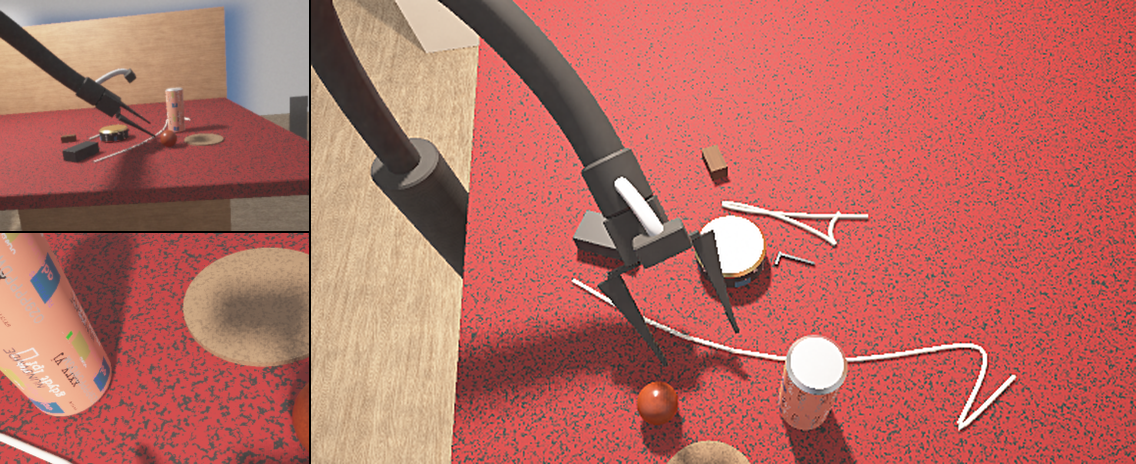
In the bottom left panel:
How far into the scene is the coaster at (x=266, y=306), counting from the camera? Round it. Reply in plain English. The depth of the coaster at (x=266, y=306) is 22 centimetres.
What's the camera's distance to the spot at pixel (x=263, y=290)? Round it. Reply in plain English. The camera is separated from the spot at pixel (x=263, y=290) by 23 centimetres.
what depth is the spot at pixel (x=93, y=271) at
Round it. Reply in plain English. The distance from the camera to the spot at pixel (x=93, y=271) comes out to 29 centimetres.
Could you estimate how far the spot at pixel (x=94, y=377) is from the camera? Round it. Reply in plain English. Seen from the camera, the spot at pixel (x=94, y=377) lies at a depth of 20 centimetres.
